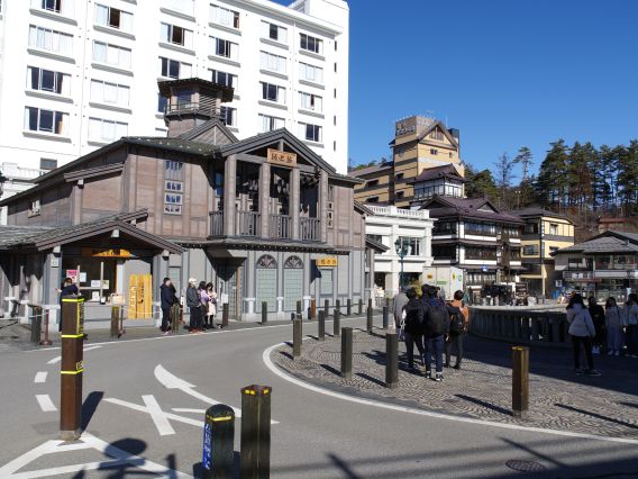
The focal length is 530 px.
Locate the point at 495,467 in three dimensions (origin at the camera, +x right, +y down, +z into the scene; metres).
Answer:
(1.94, 2.49, 5.79)

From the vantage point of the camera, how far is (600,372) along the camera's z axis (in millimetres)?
11715

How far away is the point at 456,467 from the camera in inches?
228

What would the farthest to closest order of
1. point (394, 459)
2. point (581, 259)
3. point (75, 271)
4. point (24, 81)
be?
point (581, 259)
point (24, 81)
point (75, 271)
point (394, 459)

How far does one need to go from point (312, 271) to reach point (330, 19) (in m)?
37.0

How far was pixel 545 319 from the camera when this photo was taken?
16.4 m

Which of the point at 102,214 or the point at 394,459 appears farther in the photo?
the point at 102,214

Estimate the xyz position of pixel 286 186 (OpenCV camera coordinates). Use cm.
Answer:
(-171, -285, 2832)

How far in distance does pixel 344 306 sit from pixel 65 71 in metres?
27.2

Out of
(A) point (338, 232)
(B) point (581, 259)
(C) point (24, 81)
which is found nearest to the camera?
(A) point (338, 232)

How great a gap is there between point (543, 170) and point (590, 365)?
74796 mm

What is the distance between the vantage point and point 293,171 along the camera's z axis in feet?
87.8

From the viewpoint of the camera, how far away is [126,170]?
2267 centimetres

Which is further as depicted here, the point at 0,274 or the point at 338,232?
the point at 338,232

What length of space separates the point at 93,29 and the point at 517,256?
47.9 m

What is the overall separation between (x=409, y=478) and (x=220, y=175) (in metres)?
21.8

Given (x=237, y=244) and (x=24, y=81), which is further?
(x=24, y=81)

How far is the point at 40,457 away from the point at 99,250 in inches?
600

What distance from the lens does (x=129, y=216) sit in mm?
21787

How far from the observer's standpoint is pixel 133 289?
21284mm

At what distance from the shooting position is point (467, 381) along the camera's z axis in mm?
10625

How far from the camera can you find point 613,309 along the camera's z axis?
1434 centimetres

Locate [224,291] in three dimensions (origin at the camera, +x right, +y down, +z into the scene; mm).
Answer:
(-4615, 2541, 25816)
